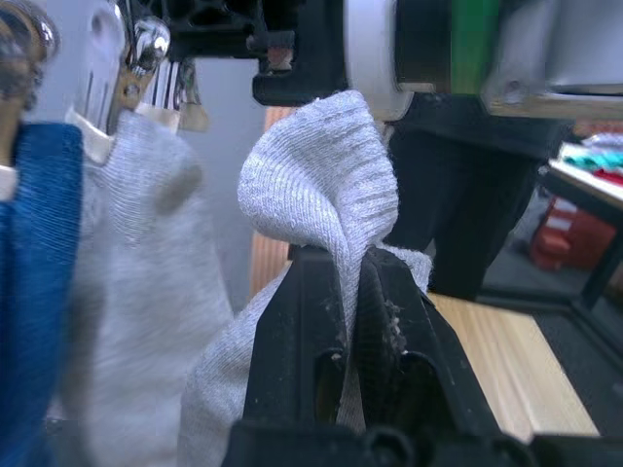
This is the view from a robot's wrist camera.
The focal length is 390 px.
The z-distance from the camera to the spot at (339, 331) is 66 mm.
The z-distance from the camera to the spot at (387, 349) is 64 mm.
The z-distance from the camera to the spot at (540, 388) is 358 mm.
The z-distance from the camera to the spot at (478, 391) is 61 mm.
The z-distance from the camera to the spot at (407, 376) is 63 mm.
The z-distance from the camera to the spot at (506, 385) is 361 mm.
